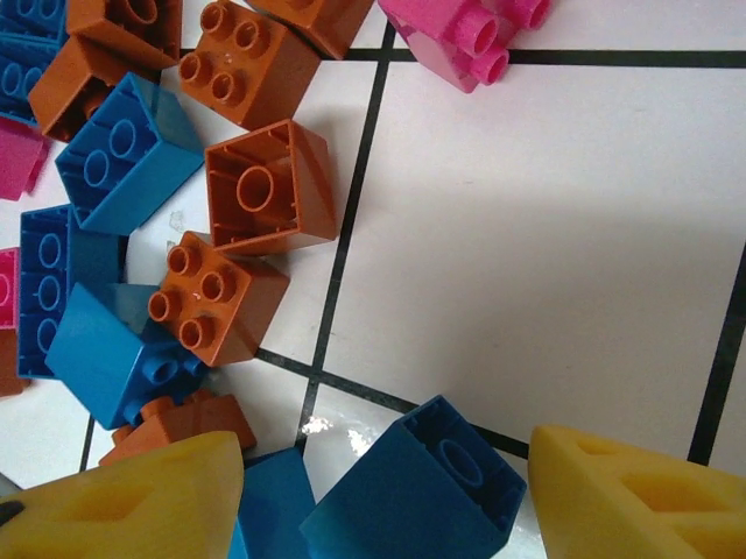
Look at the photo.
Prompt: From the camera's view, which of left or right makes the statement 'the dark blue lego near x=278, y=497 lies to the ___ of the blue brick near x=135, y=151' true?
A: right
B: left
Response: A

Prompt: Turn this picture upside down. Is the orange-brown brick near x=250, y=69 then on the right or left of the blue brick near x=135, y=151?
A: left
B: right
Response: A

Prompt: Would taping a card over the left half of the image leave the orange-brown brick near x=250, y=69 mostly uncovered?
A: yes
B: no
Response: B

